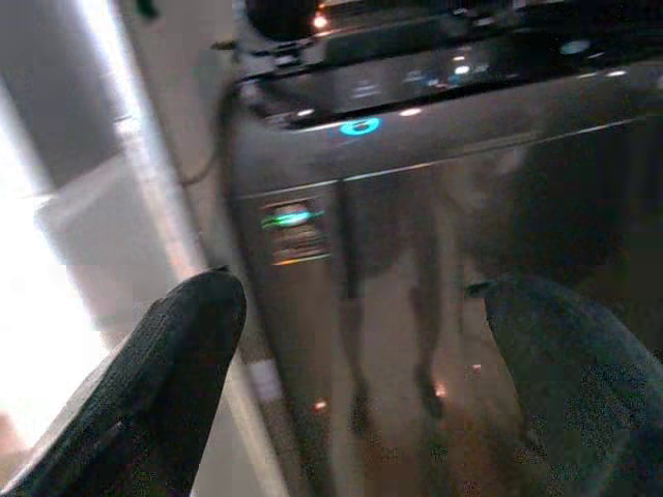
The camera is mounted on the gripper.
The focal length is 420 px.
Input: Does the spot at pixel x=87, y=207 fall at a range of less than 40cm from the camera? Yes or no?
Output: yes
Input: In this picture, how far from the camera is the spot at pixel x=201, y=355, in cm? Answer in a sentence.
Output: Measured from the camera, the spot at pixel x=201, y=355 is 7.6cm away.
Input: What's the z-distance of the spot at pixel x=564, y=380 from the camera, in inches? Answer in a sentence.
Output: The camera is separated from the spot at pixel x=564, y=380 by 2.9in.
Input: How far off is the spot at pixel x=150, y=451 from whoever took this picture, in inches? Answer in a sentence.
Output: The estimated depth of the spot at pixel x=150, y=451 from the camera is 2.4in.
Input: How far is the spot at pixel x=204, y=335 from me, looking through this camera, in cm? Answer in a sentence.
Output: Seen from the camera, the spot at pixel x=204, y=335 lies at a depth of 7.8cm.
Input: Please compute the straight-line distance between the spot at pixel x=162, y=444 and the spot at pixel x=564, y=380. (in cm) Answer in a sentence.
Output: The spot at pixel x=564, y=380 lies at a distance from the spot at pixel x=162, y=444 of about 6.7cm.
